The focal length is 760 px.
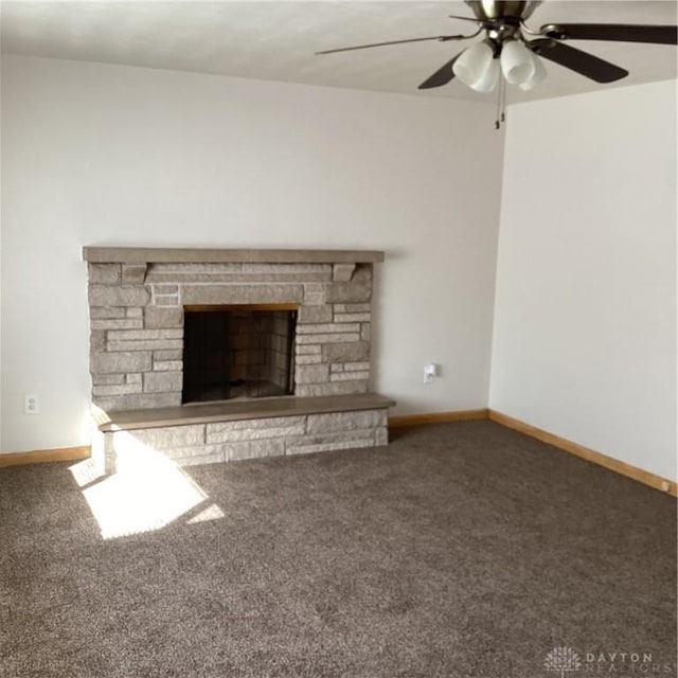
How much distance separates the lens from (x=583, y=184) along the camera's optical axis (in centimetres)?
463

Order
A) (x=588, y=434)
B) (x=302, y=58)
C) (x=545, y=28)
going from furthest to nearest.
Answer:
(x=588, y=434) > (x=302, y=58) > (x=545, y=28)

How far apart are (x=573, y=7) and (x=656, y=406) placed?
90.8 inches

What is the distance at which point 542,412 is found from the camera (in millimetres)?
5035

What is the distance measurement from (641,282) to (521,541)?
1.71 meters

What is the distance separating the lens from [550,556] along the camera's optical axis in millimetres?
3324

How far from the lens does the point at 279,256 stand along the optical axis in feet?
14.7

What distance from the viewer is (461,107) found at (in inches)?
199

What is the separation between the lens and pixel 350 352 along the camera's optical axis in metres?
4.86

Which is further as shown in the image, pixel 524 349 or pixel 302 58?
pixel 524 349

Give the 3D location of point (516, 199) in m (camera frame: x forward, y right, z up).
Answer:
(5.21, 1.22, 0.95)

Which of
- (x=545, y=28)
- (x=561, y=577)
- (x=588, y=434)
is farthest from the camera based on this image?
(x=588, y=434)

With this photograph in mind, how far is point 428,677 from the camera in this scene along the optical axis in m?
2.44

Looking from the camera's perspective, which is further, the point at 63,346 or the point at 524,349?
the point at 524,349

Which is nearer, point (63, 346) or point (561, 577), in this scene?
point (561, 577)

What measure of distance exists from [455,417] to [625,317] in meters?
1.50

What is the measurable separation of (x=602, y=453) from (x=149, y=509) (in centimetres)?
267

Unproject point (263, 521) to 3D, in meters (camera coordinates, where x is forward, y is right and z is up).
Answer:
(3.54, -0.35, -0.85)

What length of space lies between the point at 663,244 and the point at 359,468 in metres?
2.07

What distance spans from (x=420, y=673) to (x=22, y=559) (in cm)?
167

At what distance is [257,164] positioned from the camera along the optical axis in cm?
454

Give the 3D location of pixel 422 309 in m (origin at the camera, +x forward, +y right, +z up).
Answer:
(5.17, 0.57, 0.20)

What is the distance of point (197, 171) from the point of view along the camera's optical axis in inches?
173
